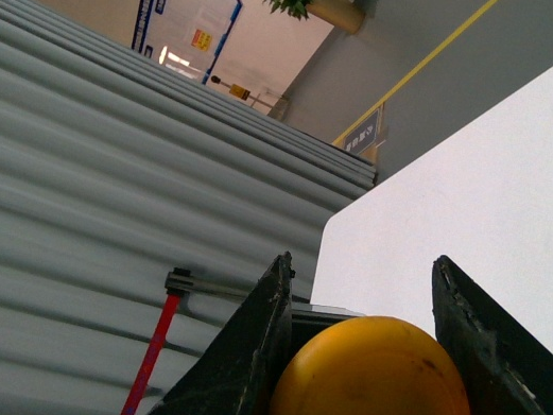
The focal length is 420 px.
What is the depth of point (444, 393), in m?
0.073
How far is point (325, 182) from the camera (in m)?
2.152
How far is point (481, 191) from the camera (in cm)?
50.1
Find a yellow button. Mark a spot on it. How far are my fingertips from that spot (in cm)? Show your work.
Where the fingertips would meet: at (350, 269), depth ≈ 10.0 cm
Yellow button: at (369, 373), depth ≈ 7.1 cm
Forward = object depth − fingertip depth = 7.1 − 10.0 = -2.9 cm
Right of the fingertips ≈ 0.1 cm
Down from the fingertips ≈ 1.1 cm
Distance = √(forward² + right² + down²) = √((-2.9)² + 0.1² + 1.1²) = 3.1 cm
